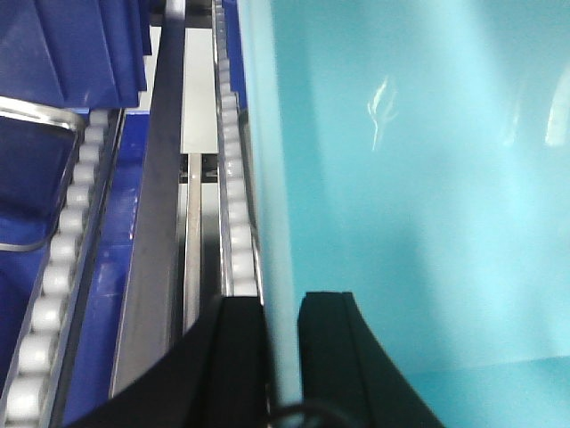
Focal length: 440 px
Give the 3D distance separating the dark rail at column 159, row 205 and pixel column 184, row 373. 37.4 cm
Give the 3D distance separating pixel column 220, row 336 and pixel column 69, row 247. 39.1 cm
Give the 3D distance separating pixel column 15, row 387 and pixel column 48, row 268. 11.2 cm
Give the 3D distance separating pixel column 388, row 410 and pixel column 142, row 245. 35.5 cm
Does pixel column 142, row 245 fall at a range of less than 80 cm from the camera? yes
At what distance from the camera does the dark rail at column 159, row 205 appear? 43.8 cm
